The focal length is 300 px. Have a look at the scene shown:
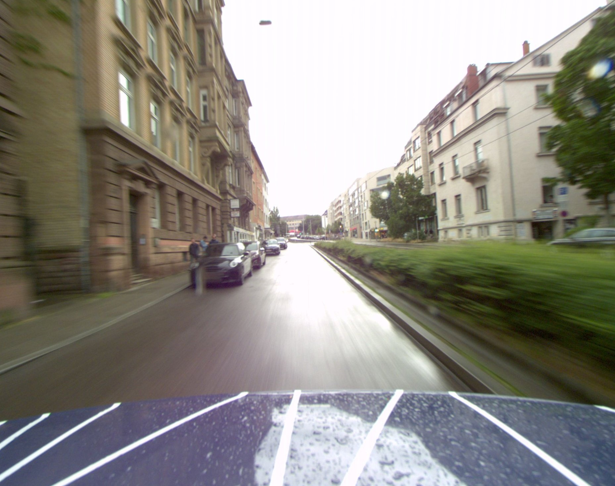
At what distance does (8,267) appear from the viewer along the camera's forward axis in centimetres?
567

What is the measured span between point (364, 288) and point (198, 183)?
12.1 meters

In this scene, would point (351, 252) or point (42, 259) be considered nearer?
point (42, 259)

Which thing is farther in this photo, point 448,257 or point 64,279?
point 64,279

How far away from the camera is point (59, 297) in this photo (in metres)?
8.53

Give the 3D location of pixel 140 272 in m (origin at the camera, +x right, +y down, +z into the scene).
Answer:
(-6.09, 1.08, 10.82)

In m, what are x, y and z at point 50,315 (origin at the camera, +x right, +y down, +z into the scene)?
(-5.93, 1.67, 6.78)

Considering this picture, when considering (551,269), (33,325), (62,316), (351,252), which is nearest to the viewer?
(551,269)

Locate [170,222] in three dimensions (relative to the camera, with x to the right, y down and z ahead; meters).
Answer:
(-6.07, -0.89, 13.16)

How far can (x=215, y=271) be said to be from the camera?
368 inches

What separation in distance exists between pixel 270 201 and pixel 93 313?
186ft

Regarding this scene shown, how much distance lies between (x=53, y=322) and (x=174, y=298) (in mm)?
2861

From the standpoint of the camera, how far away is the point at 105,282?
845 centimetres

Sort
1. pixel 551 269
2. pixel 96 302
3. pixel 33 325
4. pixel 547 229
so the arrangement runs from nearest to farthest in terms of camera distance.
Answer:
pixel 551 269 < pixel 33 325 < pixel 96 302 < pixel 547 229

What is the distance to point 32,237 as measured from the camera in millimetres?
8559

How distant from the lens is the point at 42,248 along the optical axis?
8582mm

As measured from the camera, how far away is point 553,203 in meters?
25.4

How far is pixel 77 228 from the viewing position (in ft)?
28.2

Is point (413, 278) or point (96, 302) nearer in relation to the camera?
point (413, 278)

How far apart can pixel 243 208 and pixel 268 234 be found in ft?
80.9

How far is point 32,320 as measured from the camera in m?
6.35

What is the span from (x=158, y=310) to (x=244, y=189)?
22147mm

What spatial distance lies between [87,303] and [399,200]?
139ft
